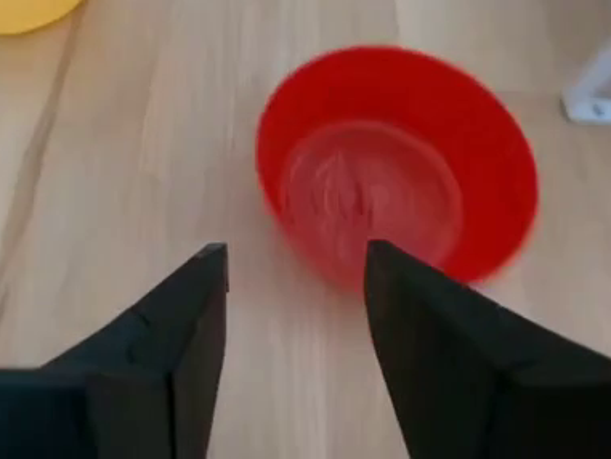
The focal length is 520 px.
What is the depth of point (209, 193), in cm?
25.4
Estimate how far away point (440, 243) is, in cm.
24.3
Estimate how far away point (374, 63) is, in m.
0.246
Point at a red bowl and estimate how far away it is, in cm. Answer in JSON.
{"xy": [396, 161], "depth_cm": 26.2}
